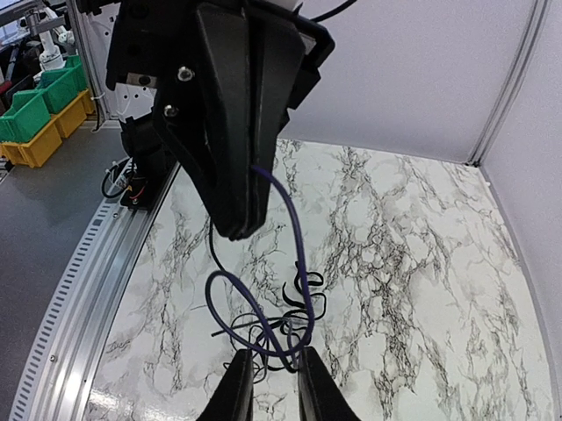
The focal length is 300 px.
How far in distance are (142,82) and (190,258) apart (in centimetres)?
35.8

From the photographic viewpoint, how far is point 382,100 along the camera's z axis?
63.7 cm

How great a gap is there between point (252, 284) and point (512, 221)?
22.63 inches

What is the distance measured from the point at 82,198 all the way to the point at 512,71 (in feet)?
3.27

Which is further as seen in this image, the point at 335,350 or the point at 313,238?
the point at 313,238

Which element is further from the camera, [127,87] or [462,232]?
[462,232]

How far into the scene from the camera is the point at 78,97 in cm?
66.8

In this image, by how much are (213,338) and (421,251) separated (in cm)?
36.5

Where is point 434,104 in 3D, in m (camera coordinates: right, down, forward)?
(0.382, -0.245, 0.622)

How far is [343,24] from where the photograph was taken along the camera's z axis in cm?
52.4

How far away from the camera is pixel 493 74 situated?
53.3 centimetres

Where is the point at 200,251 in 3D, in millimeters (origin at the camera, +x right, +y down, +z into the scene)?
(-114, 68, 464)

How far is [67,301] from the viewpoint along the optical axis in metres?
0.39

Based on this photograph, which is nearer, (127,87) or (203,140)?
(203,140)

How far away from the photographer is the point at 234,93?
91mm

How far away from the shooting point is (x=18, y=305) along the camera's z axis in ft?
1.20

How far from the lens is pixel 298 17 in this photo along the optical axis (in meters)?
0.12
